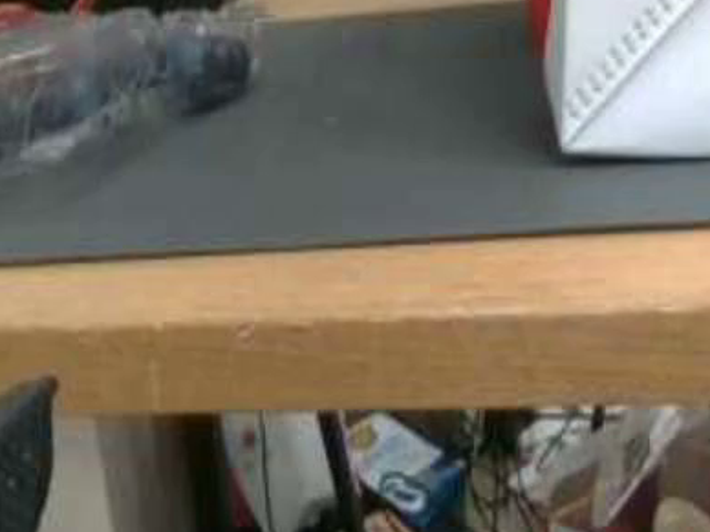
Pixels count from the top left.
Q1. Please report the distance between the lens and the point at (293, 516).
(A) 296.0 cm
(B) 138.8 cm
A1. B

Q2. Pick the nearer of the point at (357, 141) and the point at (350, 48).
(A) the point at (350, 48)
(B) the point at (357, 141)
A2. B

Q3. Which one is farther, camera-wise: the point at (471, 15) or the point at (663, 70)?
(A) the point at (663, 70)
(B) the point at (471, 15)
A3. B

